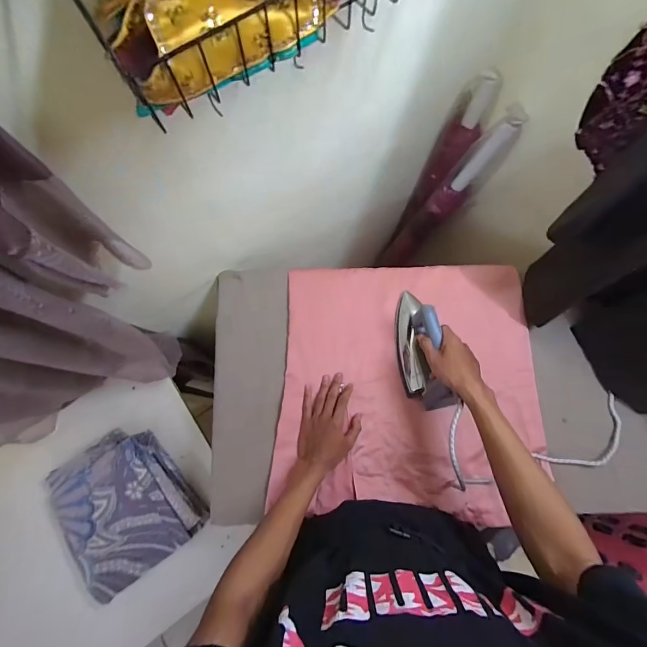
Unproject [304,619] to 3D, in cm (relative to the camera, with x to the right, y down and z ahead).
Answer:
(-1.7, 26.1, 31.1)

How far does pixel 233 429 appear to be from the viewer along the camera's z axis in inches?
25.16

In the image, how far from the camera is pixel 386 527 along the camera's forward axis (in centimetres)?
46.4

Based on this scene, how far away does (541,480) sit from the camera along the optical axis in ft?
1.393

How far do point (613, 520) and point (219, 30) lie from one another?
1124 millimetres

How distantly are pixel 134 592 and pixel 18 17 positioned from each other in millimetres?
817

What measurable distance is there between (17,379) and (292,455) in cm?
44.1

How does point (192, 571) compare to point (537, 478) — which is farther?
point (192, 571)

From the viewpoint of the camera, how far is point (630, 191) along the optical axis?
1.592ft

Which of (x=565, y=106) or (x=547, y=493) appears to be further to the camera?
(x=565, y=106)

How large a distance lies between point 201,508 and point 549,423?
679mm

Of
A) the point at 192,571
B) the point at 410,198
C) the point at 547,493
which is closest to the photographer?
the point at 547,493

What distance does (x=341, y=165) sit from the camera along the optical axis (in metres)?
0.780

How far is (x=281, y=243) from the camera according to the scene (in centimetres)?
81.3

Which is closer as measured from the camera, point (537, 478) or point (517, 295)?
point (537, 478)

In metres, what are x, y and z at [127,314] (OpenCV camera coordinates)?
(-0.317, -0.015, 0.571)

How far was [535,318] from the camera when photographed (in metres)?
0.674

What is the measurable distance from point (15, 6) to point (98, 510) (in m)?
0.738

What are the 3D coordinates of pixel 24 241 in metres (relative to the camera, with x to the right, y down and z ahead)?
(-0.280, -0.077, 0.330)

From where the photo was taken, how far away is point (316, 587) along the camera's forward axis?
1.174 ft

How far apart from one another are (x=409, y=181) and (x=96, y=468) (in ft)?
3.065

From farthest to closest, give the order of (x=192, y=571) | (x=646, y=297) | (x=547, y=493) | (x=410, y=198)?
(x=410, y=198) → (x=192, y=571) → (x=646, y=297) → (x=547, y=493)

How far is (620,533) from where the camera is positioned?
759 mm
